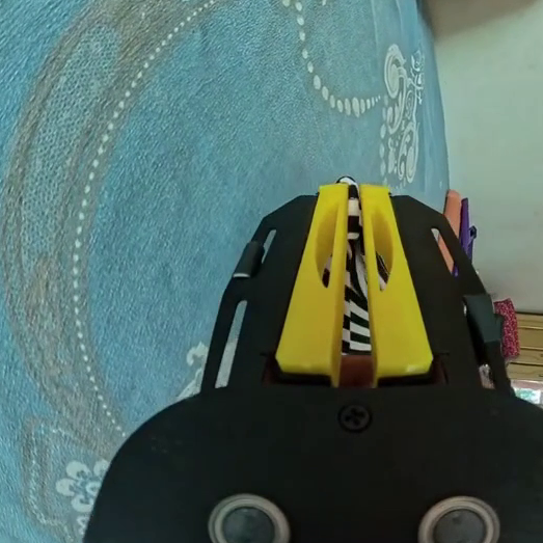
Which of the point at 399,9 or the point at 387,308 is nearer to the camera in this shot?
the point at 387,308

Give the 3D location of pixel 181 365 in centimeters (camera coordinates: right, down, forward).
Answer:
(-6.2, 6.4, 19.4)

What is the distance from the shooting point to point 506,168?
2.809ft

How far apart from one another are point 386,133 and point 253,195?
0.327 metres

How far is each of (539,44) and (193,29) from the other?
3.136 ft

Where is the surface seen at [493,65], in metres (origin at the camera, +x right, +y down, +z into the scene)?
(0.655, -0.609, 0.545)

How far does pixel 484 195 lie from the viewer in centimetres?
104.8

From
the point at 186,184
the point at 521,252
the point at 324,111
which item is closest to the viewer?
the point at 186,184

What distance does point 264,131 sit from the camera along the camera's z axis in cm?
21.0

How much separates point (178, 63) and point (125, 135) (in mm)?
54

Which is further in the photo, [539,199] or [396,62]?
[539,199]

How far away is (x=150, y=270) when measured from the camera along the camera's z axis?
0.544 ft

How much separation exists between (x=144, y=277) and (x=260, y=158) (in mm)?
121

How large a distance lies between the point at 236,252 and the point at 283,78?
14.8cm

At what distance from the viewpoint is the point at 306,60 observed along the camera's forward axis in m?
0.222

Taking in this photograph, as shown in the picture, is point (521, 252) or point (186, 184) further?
point (521, 252)

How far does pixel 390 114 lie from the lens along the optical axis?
16.41 inches

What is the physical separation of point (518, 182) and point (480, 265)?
83.5 cm

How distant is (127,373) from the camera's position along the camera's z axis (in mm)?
162

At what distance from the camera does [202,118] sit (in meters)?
0.167

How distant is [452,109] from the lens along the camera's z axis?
76.9 cm

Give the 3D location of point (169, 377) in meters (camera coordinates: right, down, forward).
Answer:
(-0.068, 0.070, 0.187)

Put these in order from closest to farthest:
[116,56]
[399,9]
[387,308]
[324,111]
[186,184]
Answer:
[387,308]
[116,56]
[186,184]
[324,111]
[399,9]
